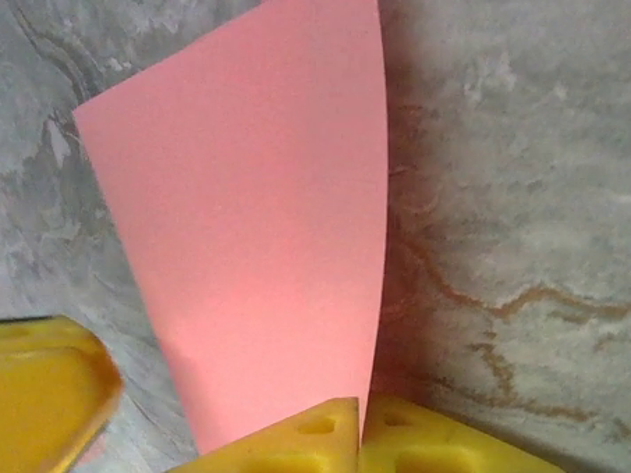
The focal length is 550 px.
> Checking: how far is the spot at pixel 383,34 from the paper at 254,202 in centimetres?
4.6 centimetres
> camera to the spot at pixel 92,11 distance pls
Report lengths in centimetres.
15.3 centimetres
> From this vantage point, how far off is the paper at 254,202 in centimetres?
10.9 centimetres
> What's the depth to the spot at pixel 277,298 in centimetres?
11.3 centimetres
